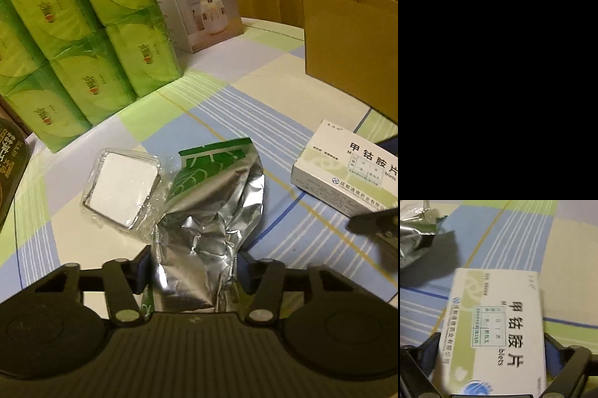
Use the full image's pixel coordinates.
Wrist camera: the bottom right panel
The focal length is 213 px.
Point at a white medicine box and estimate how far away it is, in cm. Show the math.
Pixel: (494, 333)
Edge pixels: (442, 330), (543, 336)
Span in pixels = sqrt((543 - 442)**2 + (336 - 330)**2) = 101 px
Actual span ~ 6.2 cm
Depth = focal length * actual span / span in pixels = 213 * 6.2 / 101 = 13.1 cm
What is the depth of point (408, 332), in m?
0.169
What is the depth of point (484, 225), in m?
0.271
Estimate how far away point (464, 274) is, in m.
0.155
